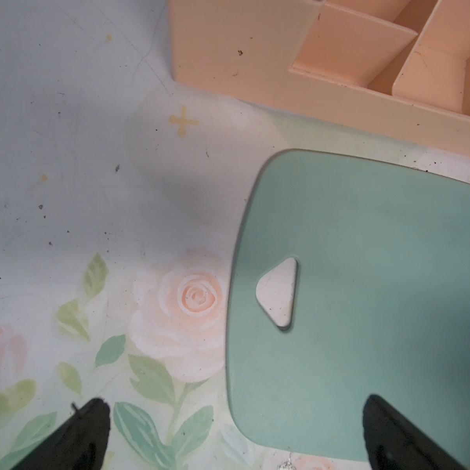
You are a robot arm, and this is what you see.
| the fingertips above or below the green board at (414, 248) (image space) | below |
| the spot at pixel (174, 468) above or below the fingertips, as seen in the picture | below |
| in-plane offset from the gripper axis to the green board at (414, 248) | 6.5 inches right, then 1.1 inches down |
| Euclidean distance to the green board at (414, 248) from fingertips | 8.9 inches |
